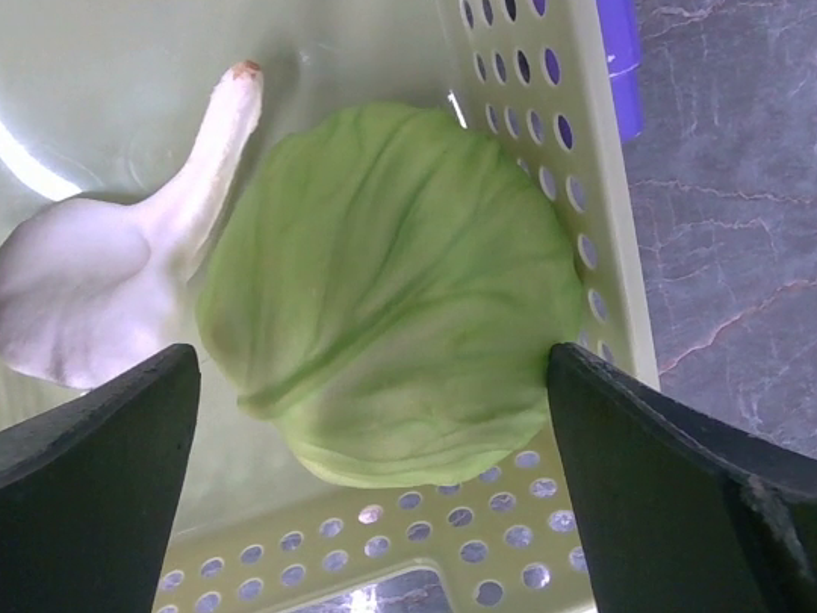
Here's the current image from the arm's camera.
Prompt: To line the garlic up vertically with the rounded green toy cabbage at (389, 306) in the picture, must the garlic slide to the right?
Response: yes

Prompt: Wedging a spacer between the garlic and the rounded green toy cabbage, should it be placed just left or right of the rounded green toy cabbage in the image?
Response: left

